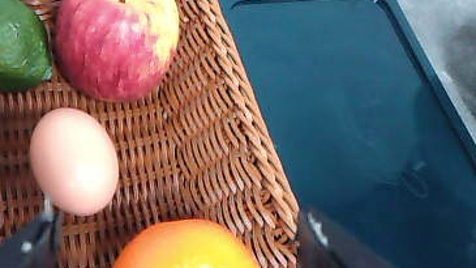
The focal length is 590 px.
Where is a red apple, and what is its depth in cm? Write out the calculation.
Location: (116, 39)
Edge pixels: (56, 24), (174, 45)
Size in the image = sqrt((174 - 56)^2 + (45 - 24)^2) = 120 px
Real size: about 6.6 cm
Distance from the camera = focal length * real size / size in the image = 590 * 6.6 / 120 = 32.5 cm
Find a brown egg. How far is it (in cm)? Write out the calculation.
Location: (72, 150)
Edge pixels: (74, 109), (74, 213)
Size in the image = 213 - 109 = 104 px
Real size: about 5.5 cm
Distance from the camera = focal length * real size / size in the image = 590 * 5.5 / 104 = 31.2 cm
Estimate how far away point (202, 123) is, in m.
0.35
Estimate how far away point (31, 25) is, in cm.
32.6
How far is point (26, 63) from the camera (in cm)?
32.4
